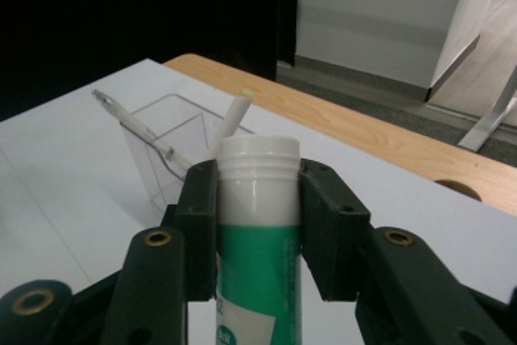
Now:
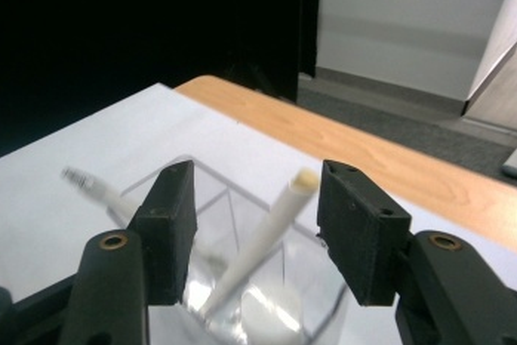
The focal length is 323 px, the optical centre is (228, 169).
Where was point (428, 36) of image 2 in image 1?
[396, 27]
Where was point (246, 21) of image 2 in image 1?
[229, 9]
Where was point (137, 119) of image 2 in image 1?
[130, 86]
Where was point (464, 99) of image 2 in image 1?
[427, 87]
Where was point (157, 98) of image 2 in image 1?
[148, 71]
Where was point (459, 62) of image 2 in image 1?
[423, 53]
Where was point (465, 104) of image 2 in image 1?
[428, 91]
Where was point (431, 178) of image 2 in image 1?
[363, 129]
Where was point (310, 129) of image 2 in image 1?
[275, 95]
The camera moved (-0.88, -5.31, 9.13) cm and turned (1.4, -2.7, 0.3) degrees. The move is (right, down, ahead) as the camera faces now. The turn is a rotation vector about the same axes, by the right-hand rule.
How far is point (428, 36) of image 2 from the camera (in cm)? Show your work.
Same point in image 1: (396, 27)
Lens distortion: small
Without the rotation = (396, 27) rotated by (-1.4, 2.7, -0.3) degrees = (413, 32)
Disparity in x = 413 - 428 = -15 px
Pixels from centre = 413 - 228 = 185 px
Depth = (focal length * move right - pixels from centre * move ahead) / disparity = (323 * (-0.88) - 185 * 9.13) / (-15) = (-284.24 - 1689.05) / (-15) = -1973.29 / (-15) = 131.6 cm
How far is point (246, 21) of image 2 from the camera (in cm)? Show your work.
Same point in image 1: (229, 9)
Lens distortion: small
Without the rotation = (229, 9) rotated by (-1.4, 2.7, -0.3) degrees = (243, 18)
Disparity in x = 243 - 246 = -3 px, too small to triangulate
Depth by eye ~ 127.7 cm
